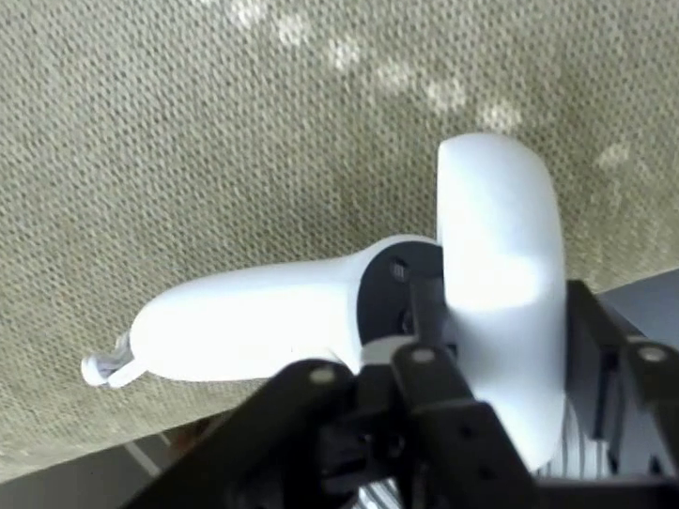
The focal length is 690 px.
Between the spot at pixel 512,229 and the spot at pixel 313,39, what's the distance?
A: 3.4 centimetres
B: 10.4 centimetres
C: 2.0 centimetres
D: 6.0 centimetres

B

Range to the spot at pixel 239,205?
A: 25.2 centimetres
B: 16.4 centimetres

A

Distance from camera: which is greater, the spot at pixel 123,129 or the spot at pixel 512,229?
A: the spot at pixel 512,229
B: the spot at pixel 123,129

B

